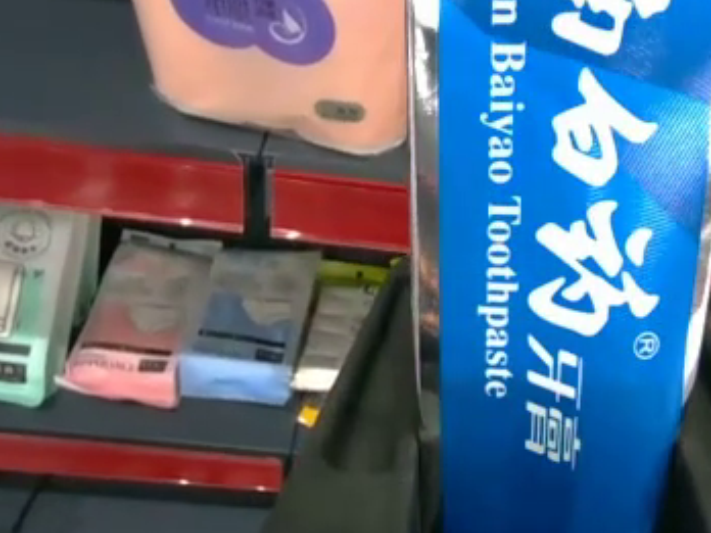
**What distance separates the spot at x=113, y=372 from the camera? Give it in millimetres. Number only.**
754

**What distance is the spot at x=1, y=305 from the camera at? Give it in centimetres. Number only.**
75.3

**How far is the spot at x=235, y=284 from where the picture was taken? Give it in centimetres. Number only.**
82.1

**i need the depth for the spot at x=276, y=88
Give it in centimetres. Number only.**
37.2

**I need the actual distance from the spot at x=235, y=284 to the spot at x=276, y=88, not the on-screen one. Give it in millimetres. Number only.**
475

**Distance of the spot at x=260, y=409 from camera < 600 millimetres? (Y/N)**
N.

